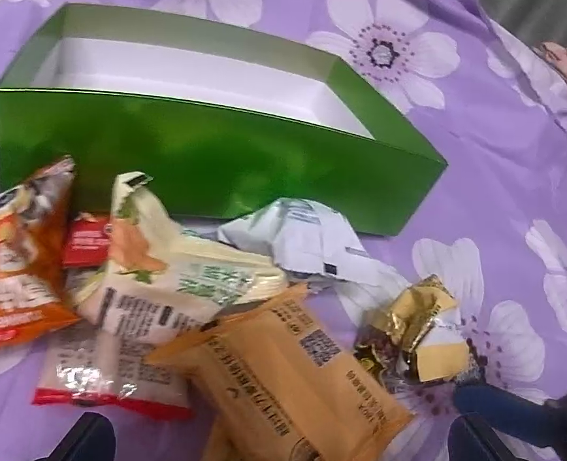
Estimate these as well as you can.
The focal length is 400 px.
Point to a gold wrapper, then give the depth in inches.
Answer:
x=417, y=336, 7.2 in
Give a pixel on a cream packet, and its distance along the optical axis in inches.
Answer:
x=169, y=271, 6.0 in
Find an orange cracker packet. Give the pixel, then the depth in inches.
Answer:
x=293, y=408, 5.1 in
